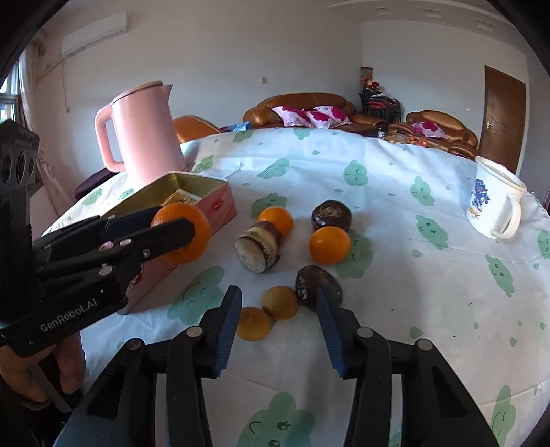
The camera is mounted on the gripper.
**Question:** In terms of depth, which comes first from the camera: the large orange located at (329, 242) or the small brown-yellow fruit located at (279, 301)?
**Answer:** small brown-yellow fruit

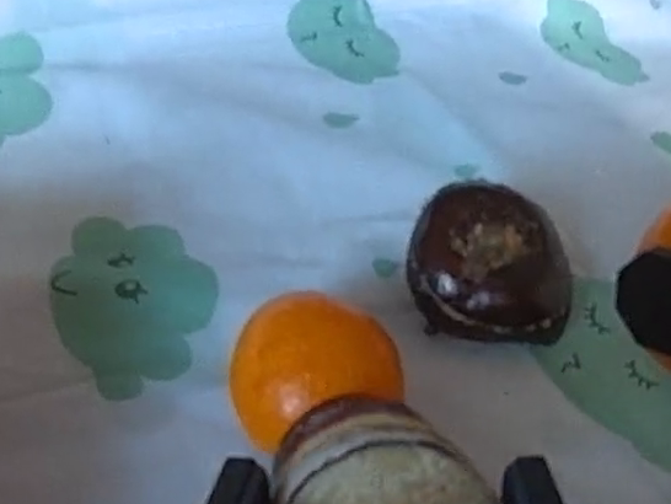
**Question:** In terms of depth, which comes first from the camera: the dark brown fruit located at (483, 261) or the orange located at (306, 349)?
**Answer:** orange

